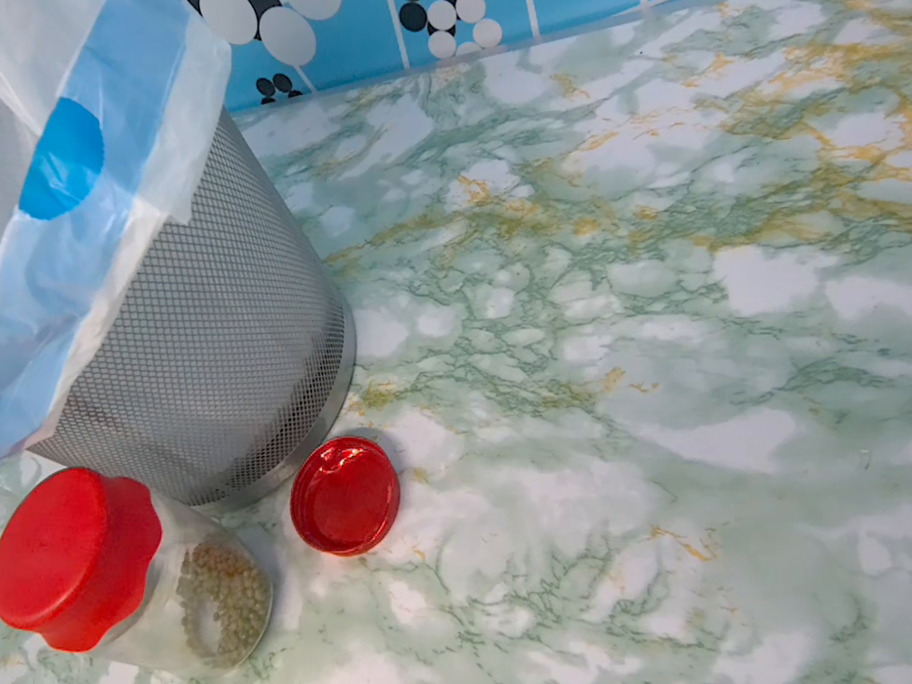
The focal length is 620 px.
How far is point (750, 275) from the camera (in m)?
0.330
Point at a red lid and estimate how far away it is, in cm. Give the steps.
Position in the image: (84, 530)
Edges: (1, 536), (146, 579)
Size in the image = √((146 - 1)² + (579 - 536)²) = 151 px
Physical size ≈ 6.9 cm
Depth = focal length × physical size / size in the image = 620 × 6.9 / 151 = 28.3 cm
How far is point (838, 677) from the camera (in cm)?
24.0
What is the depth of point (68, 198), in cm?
16.9
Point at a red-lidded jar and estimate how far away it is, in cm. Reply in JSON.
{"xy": [121, 577], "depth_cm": 26.2}
